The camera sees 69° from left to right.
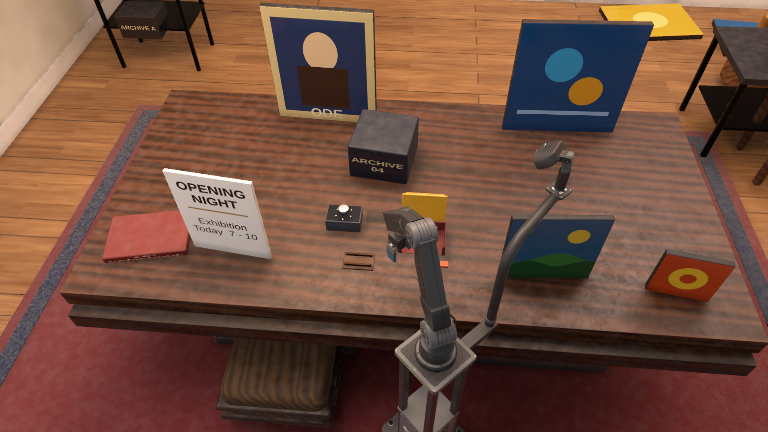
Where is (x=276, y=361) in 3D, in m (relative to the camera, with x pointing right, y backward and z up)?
(-0.464, -2.419, -0.628)

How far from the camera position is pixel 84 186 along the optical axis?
11.622 ft

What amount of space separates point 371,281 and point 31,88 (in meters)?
3.328

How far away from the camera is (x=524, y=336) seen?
203.8 centimetres

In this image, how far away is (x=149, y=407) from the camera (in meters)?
2.576

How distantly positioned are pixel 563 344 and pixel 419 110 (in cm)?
132.8

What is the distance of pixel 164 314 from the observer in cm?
211.7

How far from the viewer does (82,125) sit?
3.935 m

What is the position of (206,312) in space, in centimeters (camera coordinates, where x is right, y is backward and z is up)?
(-66.8, -210.8, -36.3)

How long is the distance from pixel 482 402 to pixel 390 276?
88.5 centimetres

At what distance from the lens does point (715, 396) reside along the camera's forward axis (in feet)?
8.478

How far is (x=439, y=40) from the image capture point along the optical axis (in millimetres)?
4601

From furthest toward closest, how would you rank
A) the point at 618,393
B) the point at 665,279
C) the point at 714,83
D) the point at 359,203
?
the point at 714,83 > the point at 618,393 > the point at 359,203 > the point at 665,279

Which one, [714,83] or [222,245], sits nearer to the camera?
[222,245]

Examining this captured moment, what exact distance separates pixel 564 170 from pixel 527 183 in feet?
2.708

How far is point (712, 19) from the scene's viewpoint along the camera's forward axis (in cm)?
477.2

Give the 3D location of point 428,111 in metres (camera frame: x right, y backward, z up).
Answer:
(0.220, -2.768, 0.516)

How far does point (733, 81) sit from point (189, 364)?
13.255 ft

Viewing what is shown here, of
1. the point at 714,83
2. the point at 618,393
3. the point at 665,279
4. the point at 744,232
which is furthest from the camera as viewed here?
the point at 714,83

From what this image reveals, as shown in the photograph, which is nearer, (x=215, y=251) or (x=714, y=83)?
(x=215, y=251)

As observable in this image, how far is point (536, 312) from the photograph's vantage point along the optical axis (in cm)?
201.5

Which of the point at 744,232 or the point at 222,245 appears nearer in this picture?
the point at 222,245

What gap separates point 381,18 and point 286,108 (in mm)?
2474
